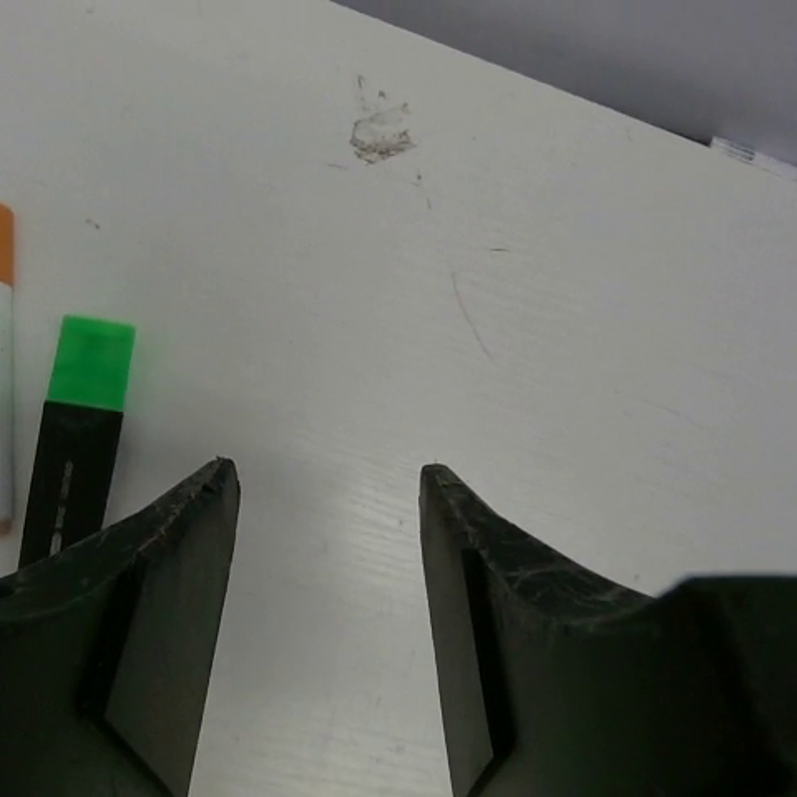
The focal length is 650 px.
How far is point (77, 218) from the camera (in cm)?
25.3
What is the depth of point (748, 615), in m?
0.03
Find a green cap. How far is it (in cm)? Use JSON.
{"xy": [90, 369], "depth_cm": 23.3}
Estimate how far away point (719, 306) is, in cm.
28.6
